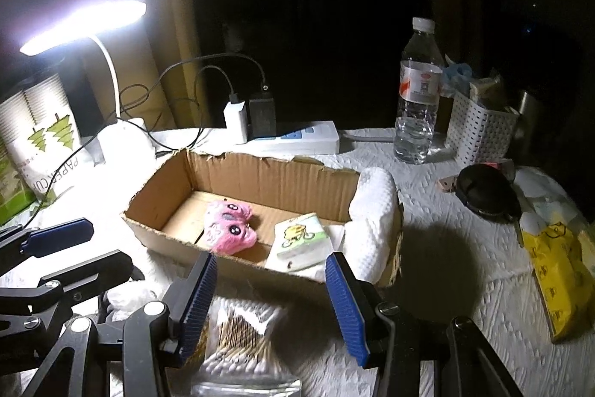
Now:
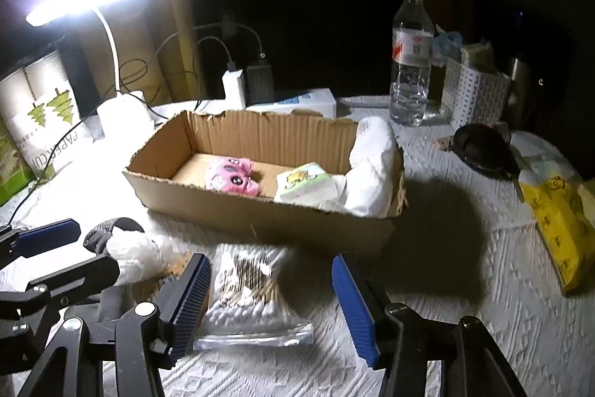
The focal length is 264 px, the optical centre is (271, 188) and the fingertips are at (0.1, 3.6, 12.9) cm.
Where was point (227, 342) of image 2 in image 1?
[222, 391]
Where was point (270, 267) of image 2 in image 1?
[264, 326]
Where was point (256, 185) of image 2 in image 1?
[254, 234]
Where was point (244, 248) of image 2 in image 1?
[240, 304]
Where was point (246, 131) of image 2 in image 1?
[246, 174]
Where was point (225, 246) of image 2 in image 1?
[222, 301]
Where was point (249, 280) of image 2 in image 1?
[243, 337]
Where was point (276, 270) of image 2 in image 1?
[269, 329]
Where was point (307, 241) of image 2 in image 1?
[302, 299]
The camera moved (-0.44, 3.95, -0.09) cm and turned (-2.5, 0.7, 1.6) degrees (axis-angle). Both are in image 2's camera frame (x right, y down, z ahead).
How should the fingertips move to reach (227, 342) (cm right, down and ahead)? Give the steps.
Same point in image 1: (222, 391)
Lens distortion: too large to triangulate
Estimated depth: about 16.5 cm
Right of the camera: about -3.2 cm
Down from the camera: about 11.1 cm
Offset = (right, down, depth) - fingertips = (-3.2, 11.1, 16.5) - (0.1, 3.6, 12.9) = (-3.3, 7.5, 3.6) cm
Between the fingers? no
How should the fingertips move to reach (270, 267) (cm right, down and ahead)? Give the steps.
Same point in image 1: (264, 326)
Lens distortion: too large to triangulate
Estimated depth: about 18.6 cm
Right of the camera: about -0.1 cm
Down from the camera: about 5.8 cm
Offset = (right, down, depth) - fingertips = (-0.1, 5.8, 18.6) - (0.1, 3.6, 12.9) = (-0.2, 2.2, 5.7) cm
Between the fingers? no
